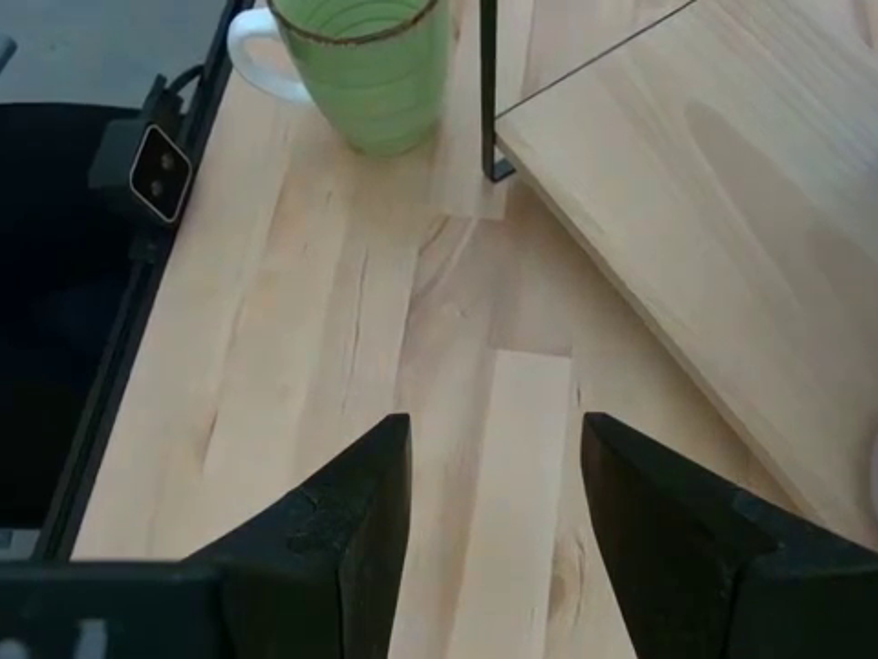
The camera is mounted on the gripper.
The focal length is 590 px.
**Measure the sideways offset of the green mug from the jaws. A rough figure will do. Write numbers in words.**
Left: five centimetres

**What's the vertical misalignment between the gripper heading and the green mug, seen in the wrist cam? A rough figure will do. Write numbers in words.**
Up: eight centimetres

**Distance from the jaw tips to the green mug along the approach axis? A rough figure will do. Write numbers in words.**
Twenty centimetres

